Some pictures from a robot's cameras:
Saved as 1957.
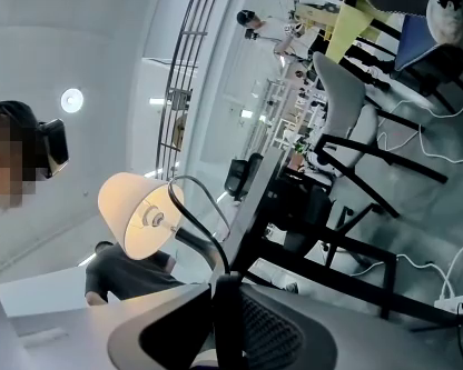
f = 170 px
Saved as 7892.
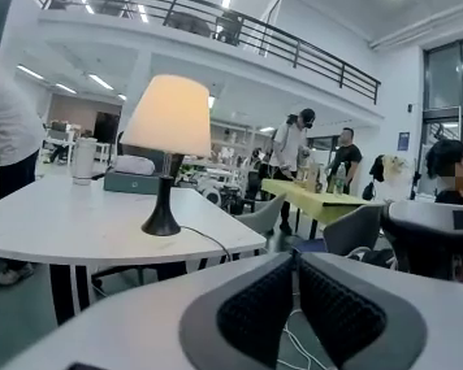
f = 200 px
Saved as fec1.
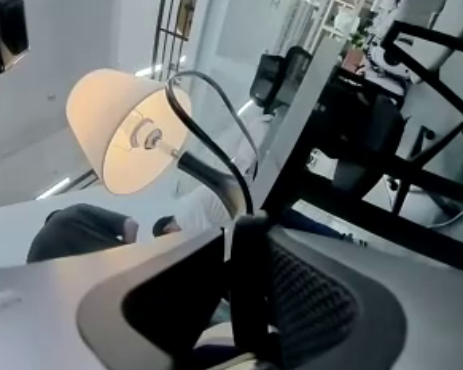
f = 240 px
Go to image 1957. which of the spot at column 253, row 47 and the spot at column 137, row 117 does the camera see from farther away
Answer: spot at column 137, row 117
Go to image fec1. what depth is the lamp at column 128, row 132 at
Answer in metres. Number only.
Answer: 0.39
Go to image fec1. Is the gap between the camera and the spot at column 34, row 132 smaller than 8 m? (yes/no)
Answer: yes
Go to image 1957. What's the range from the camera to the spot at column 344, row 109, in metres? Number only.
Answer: 0.58
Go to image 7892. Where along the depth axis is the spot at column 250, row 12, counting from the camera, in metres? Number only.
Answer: 4.40
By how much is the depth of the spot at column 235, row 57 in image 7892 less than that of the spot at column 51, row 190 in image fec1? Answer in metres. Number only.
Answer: 2.79
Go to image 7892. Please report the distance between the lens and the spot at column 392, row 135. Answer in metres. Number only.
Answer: 3.40
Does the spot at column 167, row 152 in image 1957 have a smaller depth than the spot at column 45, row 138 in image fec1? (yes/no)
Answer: yes
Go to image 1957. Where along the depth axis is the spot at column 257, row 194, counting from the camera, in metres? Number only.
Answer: 0.18
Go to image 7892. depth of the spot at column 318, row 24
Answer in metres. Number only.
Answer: 3.29
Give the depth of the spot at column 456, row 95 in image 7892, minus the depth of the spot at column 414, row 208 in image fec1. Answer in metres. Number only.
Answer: 0.91
